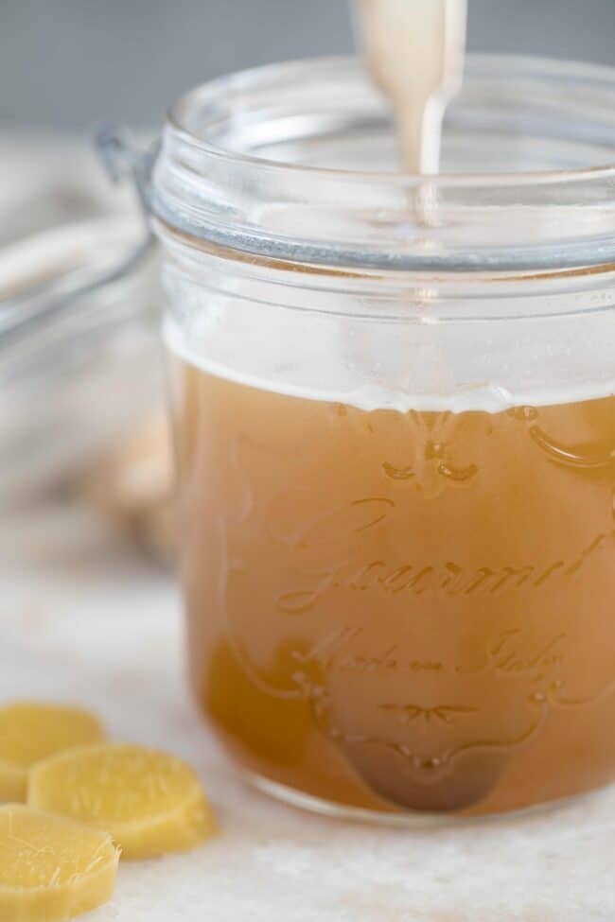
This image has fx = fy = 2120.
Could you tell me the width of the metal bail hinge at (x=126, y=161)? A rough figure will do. Somewhere near 0.01 m.
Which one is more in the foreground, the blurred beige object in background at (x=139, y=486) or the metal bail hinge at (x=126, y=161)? The metal bail hinge is nearer.
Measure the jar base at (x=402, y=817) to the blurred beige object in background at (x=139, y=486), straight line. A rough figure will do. I'd say 0.14 m.
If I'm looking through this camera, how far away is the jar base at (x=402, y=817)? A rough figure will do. 0.38 m or so.
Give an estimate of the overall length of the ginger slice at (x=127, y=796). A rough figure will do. I'd say 0.03 m.
